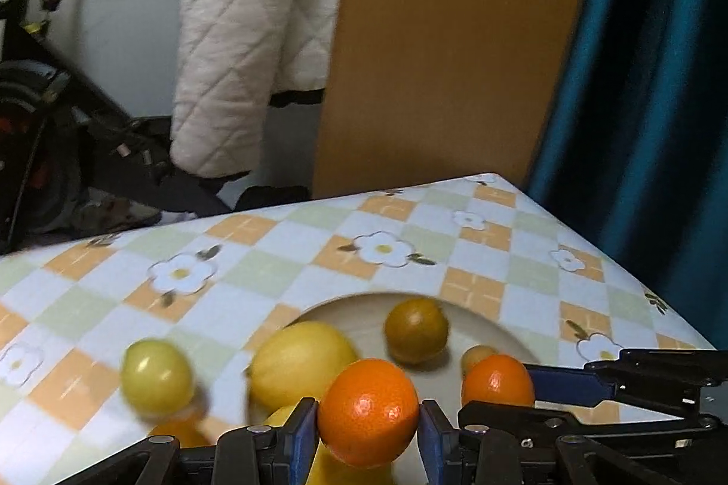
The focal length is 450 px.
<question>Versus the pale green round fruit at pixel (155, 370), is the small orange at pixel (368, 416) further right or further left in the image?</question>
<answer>right</answer>
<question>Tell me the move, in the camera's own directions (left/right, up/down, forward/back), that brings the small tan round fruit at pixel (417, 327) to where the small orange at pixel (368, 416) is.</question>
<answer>left by 3.1 cm; down by 2.2 cm; back by 13.3 cm</answer>
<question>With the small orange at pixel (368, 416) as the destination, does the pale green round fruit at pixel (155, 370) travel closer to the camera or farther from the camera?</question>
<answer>closer</answer>
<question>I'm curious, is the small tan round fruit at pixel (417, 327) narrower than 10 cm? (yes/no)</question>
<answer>yes</answer>
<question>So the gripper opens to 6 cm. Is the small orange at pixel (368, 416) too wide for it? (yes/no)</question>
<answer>no</answer>
